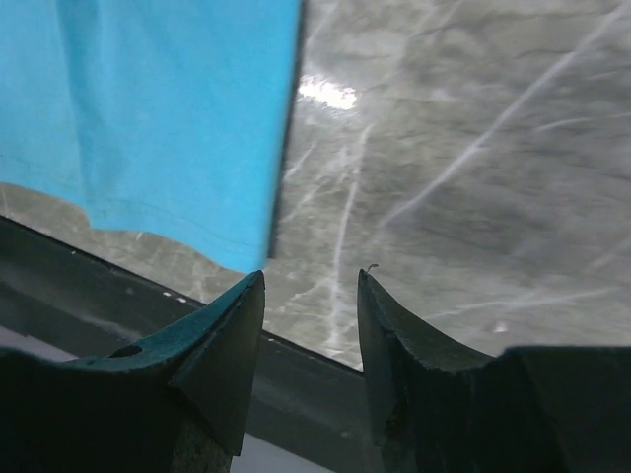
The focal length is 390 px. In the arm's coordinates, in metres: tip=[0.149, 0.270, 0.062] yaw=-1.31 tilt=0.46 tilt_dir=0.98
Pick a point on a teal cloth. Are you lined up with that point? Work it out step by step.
Teal cloth: at (143, 107)
Spot straight below the gripper: (346, 219)
Gap right in the picture ≈ -0.106 m
Gap up in the picture ≈ 0.049 m
Picture right, in the arm's axes = (cos(yaw), sin(yaw)) = (cos(-1.31), sin(-1.31)) = (0.258, -0.966)
Picture up, in the arm's axes = (-sin(yaw), cos(yaw)) = (0.966, 0.258)
Move = gap right · picture right + gap up · picture up = -0.106 · (0.258, -0.966) + 0.049 · (0.966, 0.258) = (0.020, 0.115) m
Target = tip + move = (0.149, 0.270) + (0.020, 0.115) = (0.169, 0.385) m
Distance to move = √(0.020² + 0.115²) = 0.117 m
Lined up (within 0.02 m)? 0.117 ≥ 0.02, so no
